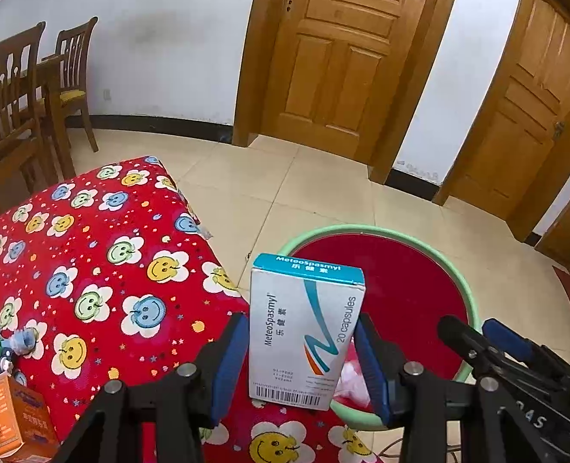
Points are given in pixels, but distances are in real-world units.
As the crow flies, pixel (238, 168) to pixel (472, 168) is 1.56 metres.
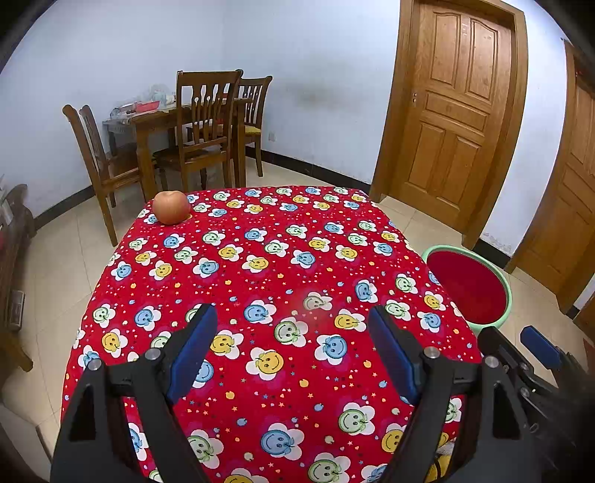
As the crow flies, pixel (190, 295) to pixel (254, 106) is 1.85 metres.
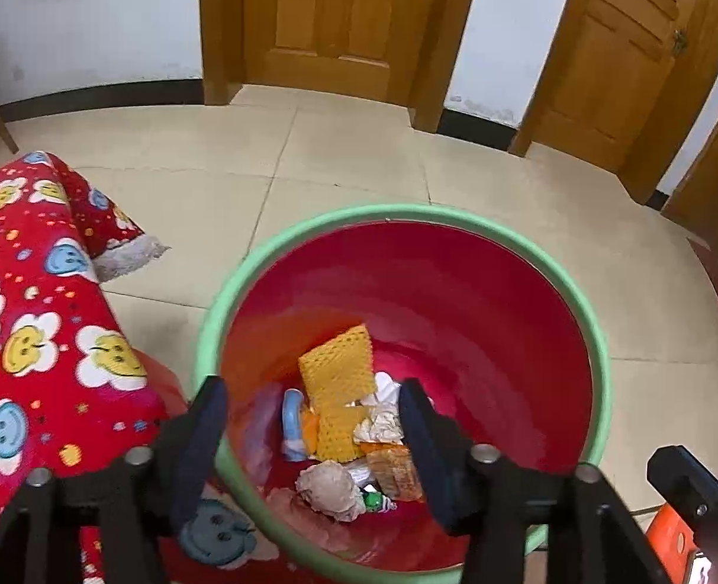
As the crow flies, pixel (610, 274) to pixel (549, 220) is 0.32 metres.
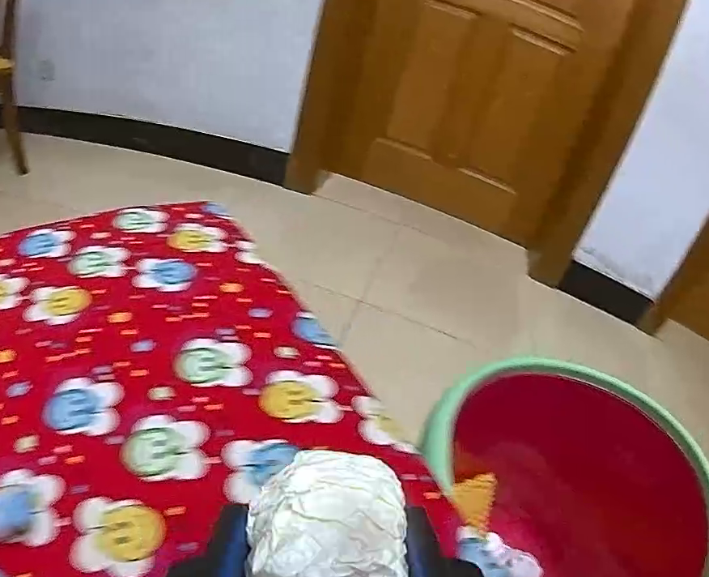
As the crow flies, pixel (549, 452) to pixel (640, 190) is 1.27 metres.
